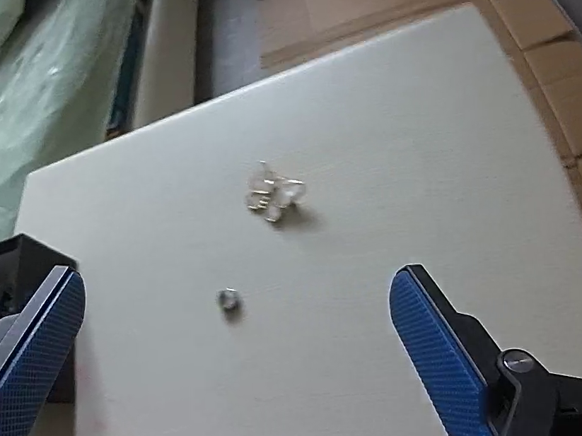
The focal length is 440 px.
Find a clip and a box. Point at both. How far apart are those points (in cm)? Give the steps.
Clip: pixel (275, 198), depth ≈ 25.9 cm
Box: pixel (17, 269), depth ≈ 25.8 cm
Gap across the image ≈ 17.6 cm
Depth gap = 25.9 - 25.8 = 0.1 cm
Distance = √(gap across the image² + depth gap²) = √(17.6² + 0.1²) = 17.6 cm
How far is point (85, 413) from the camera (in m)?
0.243
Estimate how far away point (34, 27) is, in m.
0.654
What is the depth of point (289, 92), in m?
0.302
